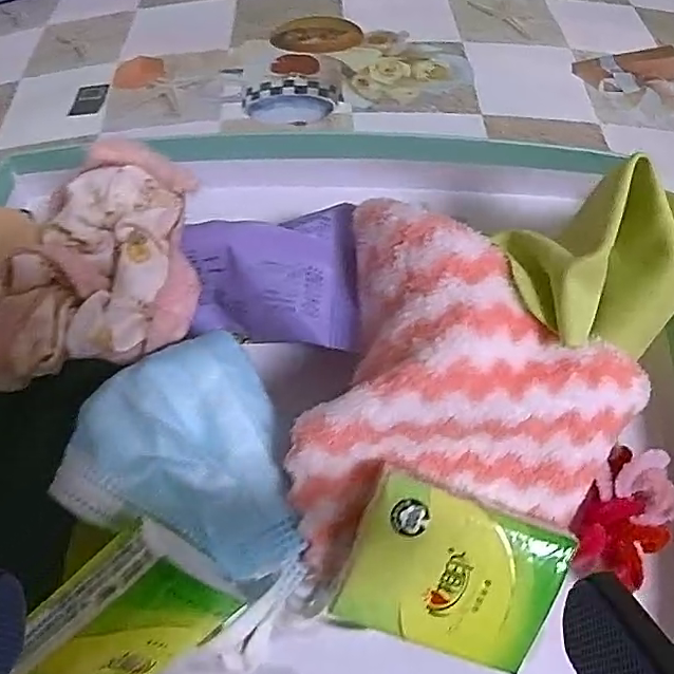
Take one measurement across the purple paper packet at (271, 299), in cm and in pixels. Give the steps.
Actual size ≈ 4.1 cm
Endpoints: (268, 223), (273, 341)
Apparent size = √((273 - 268)² + (341 - 223)²) = 118 px
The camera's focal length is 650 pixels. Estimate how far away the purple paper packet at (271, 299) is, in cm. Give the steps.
Depth = focal length · actual size / apparent size = 650 · 4.1 / 118 = 22.6 cm
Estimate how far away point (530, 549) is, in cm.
17.3
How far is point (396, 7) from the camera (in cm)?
34.5
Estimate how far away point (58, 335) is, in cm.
19.5
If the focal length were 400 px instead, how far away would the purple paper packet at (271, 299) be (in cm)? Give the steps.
Depth = focal length · actual size / apparent size = 400 · 4.1 / 118 = 13.9 cm
